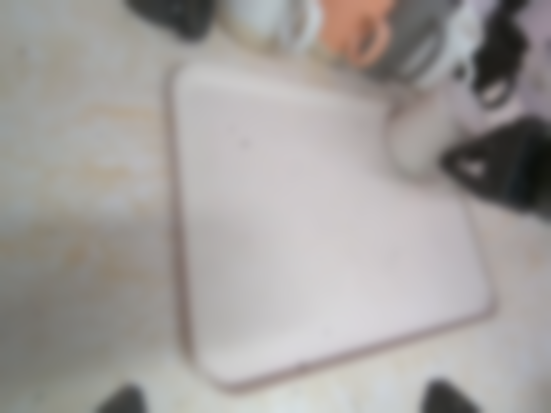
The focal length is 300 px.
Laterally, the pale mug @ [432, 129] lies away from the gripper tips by 17 cm right.
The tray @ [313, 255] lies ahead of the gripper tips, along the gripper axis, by 19 cm.
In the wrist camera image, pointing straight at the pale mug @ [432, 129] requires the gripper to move up.
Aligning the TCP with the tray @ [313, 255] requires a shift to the right.
